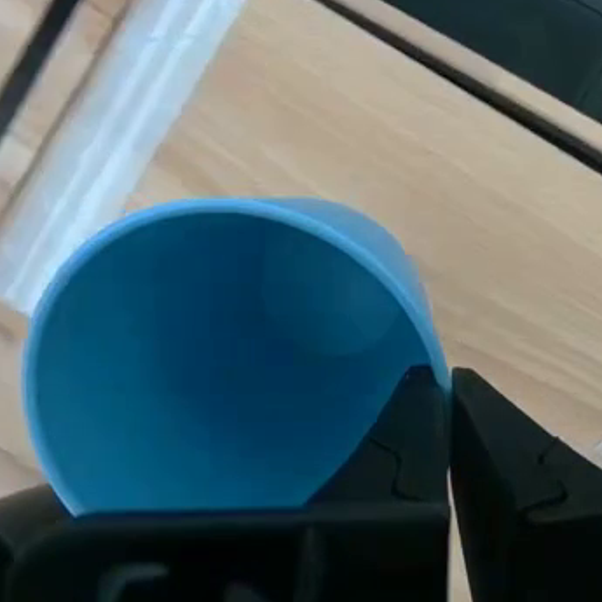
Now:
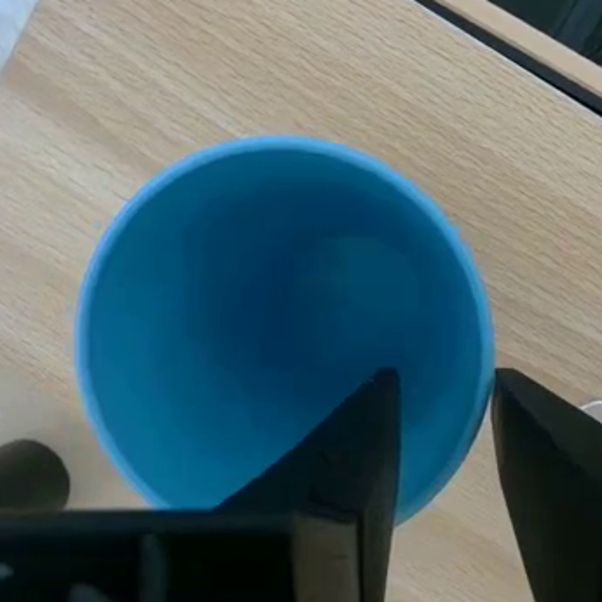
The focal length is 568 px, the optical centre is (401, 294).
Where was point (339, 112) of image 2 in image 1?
[419, 188]
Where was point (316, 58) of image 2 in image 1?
[402, 146]
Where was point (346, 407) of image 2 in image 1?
on the gripper
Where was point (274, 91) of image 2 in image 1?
[367, 171]
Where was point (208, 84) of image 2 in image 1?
[315, 165]
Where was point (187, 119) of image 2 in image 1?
[297, 192]
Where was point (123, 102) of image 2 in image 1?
[246, 178]
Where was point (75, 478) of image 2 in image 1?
hidden
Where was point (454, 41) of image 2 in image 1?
[512, 134]
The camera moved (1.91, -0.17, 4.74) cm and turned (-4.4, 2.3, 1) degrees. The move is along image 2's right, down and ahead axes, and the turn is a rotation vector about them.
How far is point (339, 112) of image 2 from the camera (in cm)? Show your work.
Match in image 1: (419, 188)
Lens distortion: small
With the camera's turn undone = (419, 188) rotated by (4.4, -2.3, -1) degrees = (394, 142)
Parallax in x = 394 − 339 = 55 px
Pixels from centre = 394 − 401 = -7 px
Depth = (focal length × move right − pixels from centre × move ahead) / parallax = (568 × 1.91 − (-7) × 4.74) / 55 = (1084.88 − (-33.18)) / 55 = 1118.06 / 55 = 20.3 cm
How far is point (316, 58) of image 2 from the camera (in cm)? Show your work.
Match in image 1: (402, 146)
Lens distortion: small
With the camera's turn undone = (402, 146) rotated by (4.4, -2.3, -1) degrees = (376, 98)
Parallax in x = 376 − 316 = 60 px
Pixels from centre = 376 − 401 = -25 px
Depth = (focal length × move right − pixels from centre × move ahead) / parallax = (568 × 1.91 − (-25) × 4.74) / 60 = (1084.88 − (-118.5)) / 60 = 1203.38 / 60 = 20.1 cm
